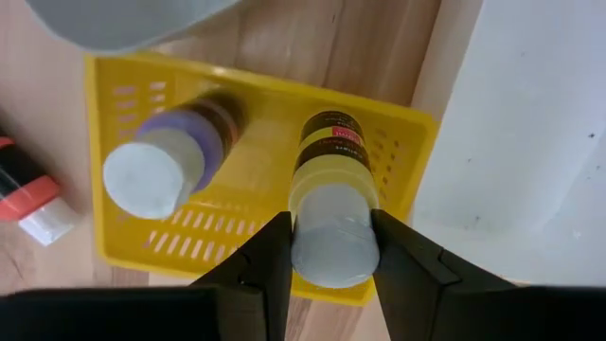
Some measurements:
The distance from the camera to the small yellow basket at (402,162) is 15.2 centimeters.
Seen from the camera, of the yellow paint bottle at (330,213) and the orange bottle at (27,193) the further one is the orange bottle.
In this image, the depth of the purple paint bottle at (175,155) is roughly 9.8 centimeters.
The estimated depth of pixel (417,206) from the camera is 21.1 centimeters.
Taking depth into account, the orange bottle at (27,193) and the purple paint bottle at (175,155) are 15.6 centimeters apart.
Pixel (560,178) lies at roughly 20.2 centimeters from the camera.
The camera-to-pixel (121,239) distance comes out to 16.9 centimeters.
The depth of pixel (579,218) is 19.8 centimeters.
